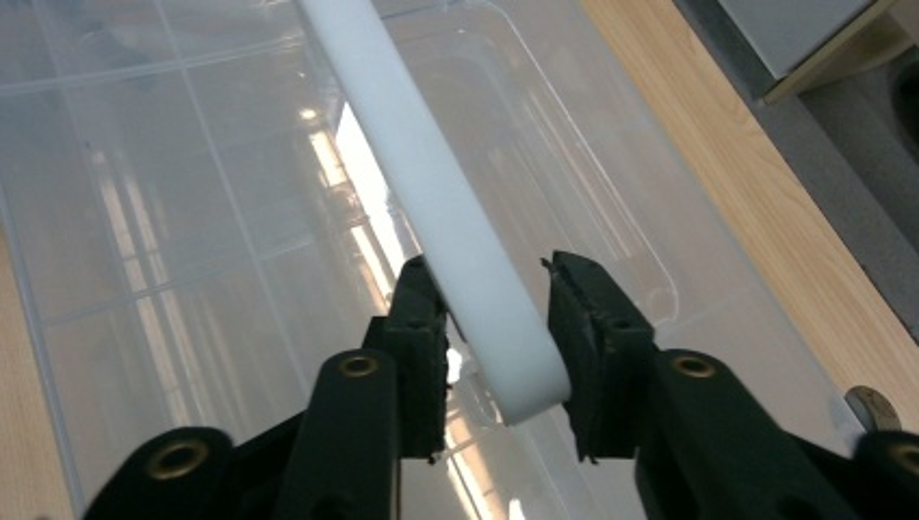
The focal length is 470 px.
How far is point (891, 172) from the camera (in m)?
1.328
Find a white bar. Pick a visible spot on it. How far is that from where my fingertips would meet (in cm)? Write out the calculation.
Where the fingertips would meet: pixel (495, 287), depth ~ 11.2 cm
White bar: pixel (434, 196), depth ~ 9.5 cm
Forward = object depth - fingertip depth = 9.5 - 11.2 = -1.7 cm
Right of the fingertips ~ -1.4 cm
Down from the fingertips ~ -1.9 cm
Distance = sqrt(forward**2 + right**2 + down**2) = sqrt((-1.7)**2 + (-1.4)**2 + (-1.9)**2) = 2.9 cm
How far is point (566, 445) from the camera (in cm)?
28.9
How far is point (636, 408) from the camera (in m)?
0.076
